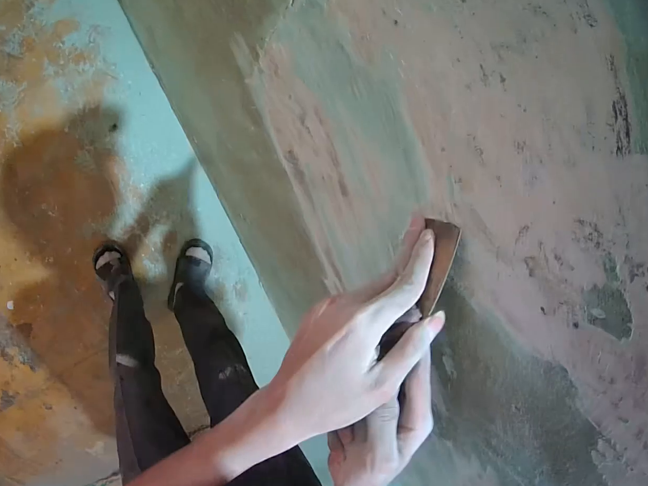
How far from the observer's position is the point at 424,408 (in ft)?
0.691

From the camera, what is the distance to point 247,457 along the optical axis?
187mm

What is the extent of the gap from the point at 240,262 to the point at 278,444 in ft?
3.177

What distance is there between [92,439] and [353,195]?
1493 mm

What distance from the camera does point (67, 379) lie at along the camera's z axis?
84.1 centimetres

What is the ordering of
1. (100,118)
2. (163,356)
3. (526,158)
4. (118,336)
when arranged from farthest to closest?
(163,356), (100,118), (118,336), (526,158)

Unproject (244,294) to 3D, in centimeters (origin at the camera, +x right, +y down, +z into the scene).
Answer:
(-29.2, 19.2, 116.3)

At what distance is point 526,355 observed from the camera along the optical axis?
0.644ft

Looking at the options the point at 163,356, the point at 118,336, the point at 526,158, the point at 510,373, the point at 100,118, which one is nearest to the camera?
the point at 526,158

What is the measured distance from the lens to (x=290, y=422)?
183mm

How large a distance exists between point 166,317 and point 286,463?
2.600 feet

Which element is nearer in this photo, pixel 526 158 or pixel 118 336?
pixel 526 158

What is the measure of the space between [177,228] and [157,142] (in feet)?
0.941

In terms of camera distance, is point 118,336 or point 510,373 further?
point 118,336

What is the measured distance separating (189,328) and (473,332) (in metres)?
0.804

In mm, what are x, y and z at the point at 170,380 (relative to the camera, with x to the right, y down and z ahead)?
(-577, 533, 1061)

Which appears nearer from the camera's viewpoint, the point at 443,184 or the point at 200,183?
the point at 443,184

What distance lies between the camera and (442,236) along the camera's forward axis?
8.38 inches

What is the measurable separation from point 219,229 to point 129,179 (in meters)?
0.343

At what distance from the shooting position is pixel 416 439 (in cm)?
20.4

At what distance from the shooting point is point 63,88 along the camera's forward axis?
63.1 centimetres

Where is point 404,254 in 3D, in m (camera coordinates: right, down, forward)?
(0.057, 0.007, 0.223)

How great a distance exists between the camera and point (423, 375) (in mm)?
214
